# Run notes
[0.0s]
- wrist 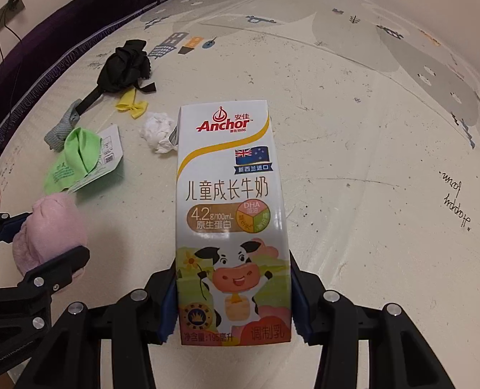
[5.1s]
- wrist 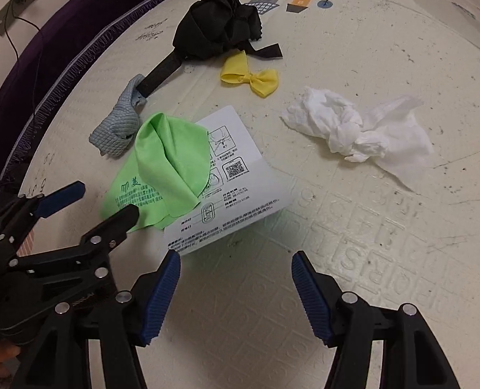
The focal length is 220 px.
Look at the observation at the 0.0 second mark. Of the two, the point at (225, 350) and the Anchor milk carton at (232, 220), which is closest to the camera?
Anchor milk carton at (232, 220)
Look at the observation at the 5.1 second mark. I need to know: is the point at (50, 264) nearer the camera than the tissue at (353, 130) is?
yes
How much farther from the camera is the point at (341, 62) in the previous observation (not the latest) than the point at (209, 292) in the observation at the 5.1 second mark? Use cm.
16.4
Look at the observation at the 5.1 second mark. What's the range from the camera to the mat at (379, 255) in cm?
13.0
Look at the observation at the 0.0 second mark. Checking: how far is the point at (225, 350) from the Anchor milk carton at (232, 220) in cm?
17.5
